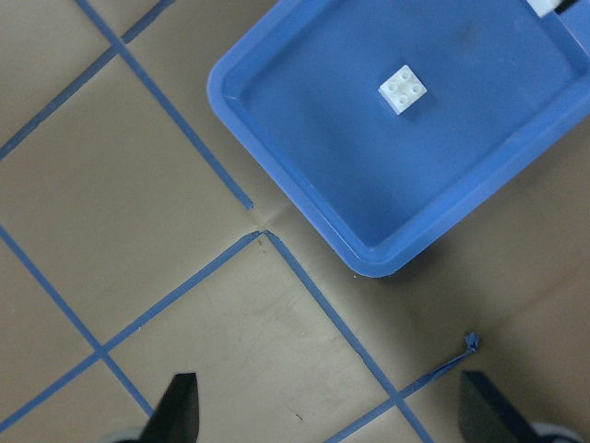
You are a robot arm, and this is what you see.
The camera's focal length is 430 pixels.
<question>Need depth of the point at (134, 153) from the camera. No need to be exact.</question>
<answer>46 centimeters</answer>
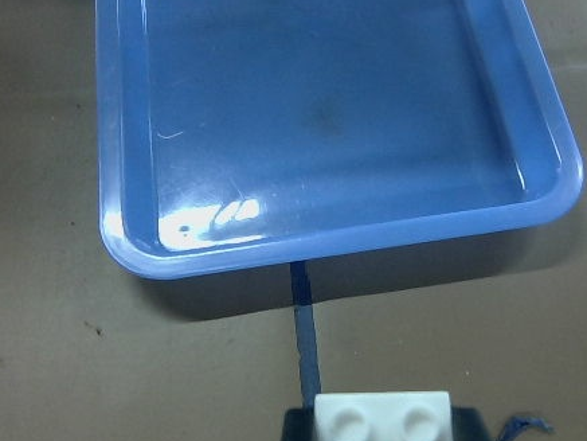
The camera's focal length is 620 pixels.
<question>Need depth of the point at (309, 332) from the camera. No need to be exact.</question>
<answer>34 centimeters</answer>
